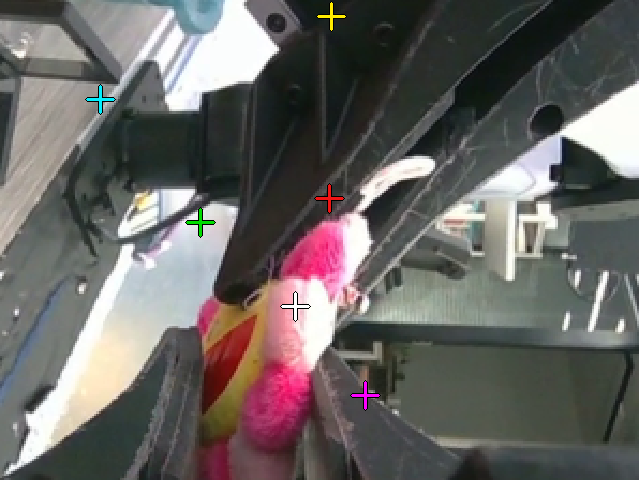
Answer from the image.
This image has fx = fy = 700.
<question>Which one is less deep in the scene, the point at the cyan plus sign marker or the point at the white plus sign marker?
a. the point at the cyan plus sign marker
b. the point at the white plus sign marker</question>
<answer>b.</answer>
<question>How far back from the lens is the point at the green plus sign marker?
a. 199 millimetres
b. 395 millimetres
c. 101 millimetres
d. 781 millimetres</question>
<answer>d.</answer>
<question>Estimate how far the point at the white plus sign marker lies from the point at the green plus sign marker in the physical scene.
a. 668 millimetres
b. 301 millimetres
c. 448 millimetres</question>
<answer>a.</answer>
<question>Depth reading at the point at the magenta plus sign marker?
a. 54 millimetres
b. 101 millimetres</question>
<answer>b.</answer>
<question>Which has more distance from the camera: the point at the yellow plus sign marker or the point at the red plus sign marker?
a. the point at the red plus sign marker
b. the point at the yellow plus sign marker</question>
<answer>b.</answer>
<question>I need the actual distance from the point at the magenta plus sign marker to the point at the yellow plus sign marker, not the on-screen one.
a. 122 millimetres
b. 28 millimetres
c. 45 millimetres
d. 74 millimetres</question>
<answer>a.</answer>
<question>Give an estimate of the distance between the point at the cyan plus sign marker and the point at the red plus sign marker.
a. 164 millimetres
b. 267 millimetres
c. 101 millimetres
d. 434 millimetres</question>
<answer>d.</answer>
